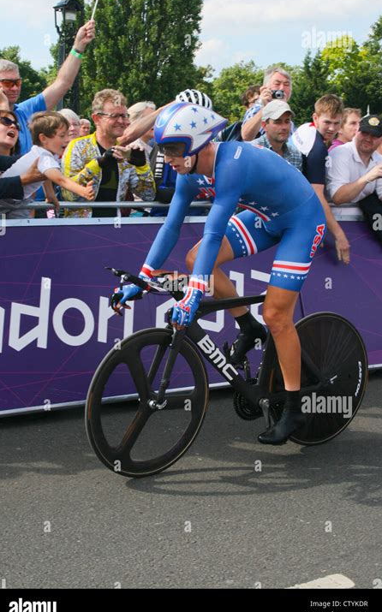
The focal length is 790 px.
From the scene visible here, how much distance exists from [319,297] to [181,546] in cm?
327

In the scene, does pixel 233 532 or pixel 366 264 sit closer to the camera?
pixel 233 532

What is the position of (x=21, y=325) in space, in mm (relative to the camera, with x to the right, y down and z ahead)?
(-1152, 134, 5379)

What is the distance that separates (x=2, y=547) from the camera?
3.62 m

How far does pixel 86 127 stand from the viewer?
10.9 metres

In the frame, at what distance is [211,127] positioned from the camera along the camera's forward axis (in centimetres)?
418

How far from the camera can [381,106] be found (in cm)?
7605

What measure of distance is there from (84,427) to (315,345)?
1.69 m

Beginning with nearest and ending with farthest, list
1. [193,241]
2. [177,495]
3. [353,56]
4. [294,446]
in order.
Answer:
[177,495], [294,446], [193,241], [353,56]

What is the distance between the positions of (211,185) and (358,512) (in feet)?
6.41

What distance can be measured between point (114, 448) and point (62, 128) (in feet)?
8.90

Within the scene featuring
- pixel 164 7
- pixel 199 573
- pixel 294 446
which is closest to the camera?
pixel 199 573

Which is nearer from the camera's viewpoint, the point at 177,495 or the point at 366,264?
the point at 177,495

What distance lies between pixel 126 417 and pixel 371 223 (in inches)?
119

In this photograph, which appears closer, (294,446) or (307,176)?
(294,446)

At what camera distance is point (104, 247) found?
5.71 m

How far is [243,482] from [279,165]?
1824mm

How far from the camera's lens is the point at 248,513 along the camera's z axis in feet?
13.4

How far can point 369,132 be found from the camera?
21.4 ft

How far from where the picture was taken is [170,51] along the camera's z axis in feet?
161

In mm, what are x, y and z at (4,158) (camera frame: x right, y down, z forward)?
(-1284, -1015, 5445)

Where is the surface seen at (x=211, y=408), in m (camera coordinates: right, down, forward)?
(0.16, 0.77, 5.94)

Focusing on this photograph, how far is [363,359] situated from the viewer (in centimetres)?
531
